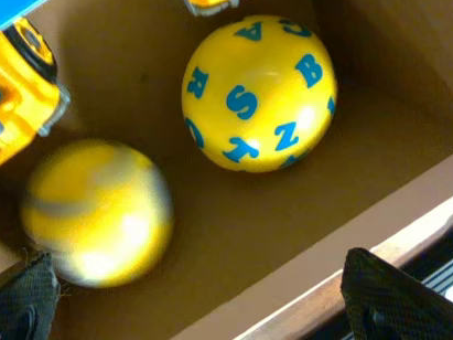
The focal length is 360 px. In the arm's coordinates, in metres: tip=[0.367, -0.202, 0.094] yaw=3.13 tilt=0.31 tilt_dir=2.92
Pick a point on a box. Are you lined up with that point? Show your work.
Box: pixel (413, 8)
Where the gripper would land: (140, 113)
Offset right in the image ~ 0.088 m
Offset up in the image ~ 0.057 m
Image right, in the arm's axes = (cos(yaw), sin(yaw)) = (cos(3.13), sin(3.13)) = (-1.000, 0.012)
Image up, in the arm's axes = (-sin(yaw), cos(yaw)) = (-0.012, -1.000)
Move = offset right * image right + offset up * image up = 0.088 * (-1.000, 0.012) + 0.057 * (-0.012, -1.000) = (-0.089, -0.056) m
Goal = tip + move = (0.367, -0.202) + (-0.089, -0.056) = (0.278, -0.258) m
Distance to move = sqrt((-0.089)**2 + (-0.056)**2) = 0.105 m
Lined up (within 0.02 m)? 0.105 >= 0.02, so no
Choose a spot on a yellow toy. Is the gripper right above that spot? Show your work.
Yellow toy: pixel (259, 84)
Where the gripper would land: (140, 113)
Offset right in the image ~ 0.036 m
Offset up in the image ~ 0.032 m
Image right, in the arm's axes = (cos(yaw), sin(yaw)) = (cos(3.13), sin(3.13)) = (-1.000, 0.012)
Image up, in the arm's axes = (-sin(yaw), cos(yaw)) = (-0.012, -1.000)
Move = offset right * image right + offset up * image up = 0.036 * (-1.000, 0.012) + 0.032 * (-0.012, -1.000) = (-0.036, -0.032) m
Goal = tip + move = (0.367, -0.202) + (-0.036, -0.032) = (0.331, -0.234) m
Distance to move = sqrt((-0.036)**2 + (-0.032)**2) = 0.048 m
Lined up (within 0.02 m)? 0.048 >= 0.02, so no
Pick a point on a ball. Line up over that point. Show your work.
Ball: pixel (97, 211)
Where the gripper would land: (140, 113)
Offset right in the image ~ -0.025 m
Offset up in the image ~ -0.012 m
Image right, in the arm's axes = (cos(yaw), sin(yaw)) = (cos(3.13), sin(3.13)) = (-1.000, 0.012)
Image up, in the arm's axes = (-sin(yaw), cos(yaw)) = (-0.012, -1.000)
Move = offset right * image right + offset up * image up = -0.025 * (-1.000, 0.012) + (-0.012) * (-0.012, -1.000) = (0.025, 0.012) m
Goal = tip + move = (0.367, -0.202) + (0.025, 0.012) = (0.392, -0.190) m
Distance to move = sqrt(0.025**2 + 0.012**2) = 0.028 m
Lined up before moving (within 0.02 m)? 0.028 >= 0.02, so no
